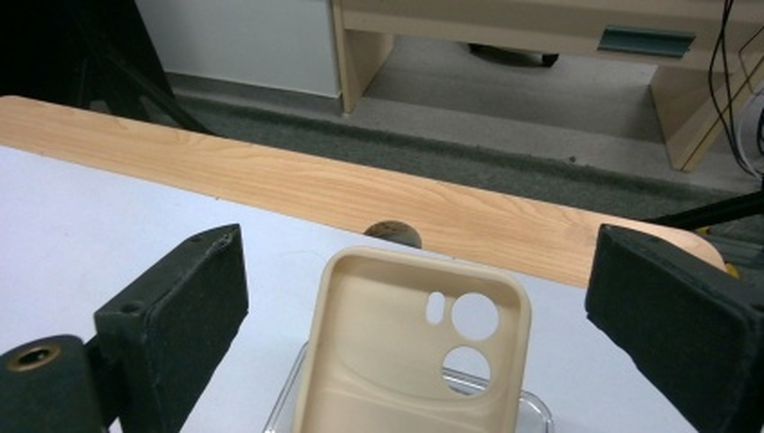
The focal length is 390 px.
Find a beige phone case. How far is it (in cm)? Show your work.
Location: (375, 390)
Edges: (310, 337), (524, 369)
Span in the image = sqrt((524 - 310)^2 + (369 - 337)^2) = 216 px
Real span: about 8.2 cm
Depth = focal length * real span / span in the image = 390 * 8.2 / 216 = 14.8 cm
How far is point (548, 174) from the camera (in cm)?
128.6
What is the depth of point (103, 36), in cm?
123.3
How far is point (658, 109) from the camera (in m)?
1.48
